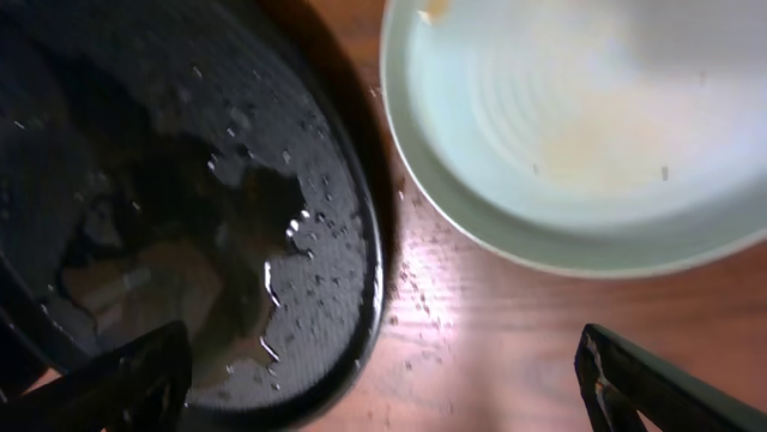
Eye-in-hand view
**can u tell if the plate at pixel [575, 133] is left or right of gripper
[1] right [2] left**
1

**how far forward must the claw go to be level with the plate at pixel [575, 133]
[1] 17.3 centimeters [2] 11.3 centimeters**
2

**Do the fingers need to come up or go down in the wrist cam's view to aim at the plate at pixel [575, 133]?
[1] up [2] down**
1

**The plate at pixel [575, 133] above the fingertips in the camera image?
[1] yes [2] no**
1

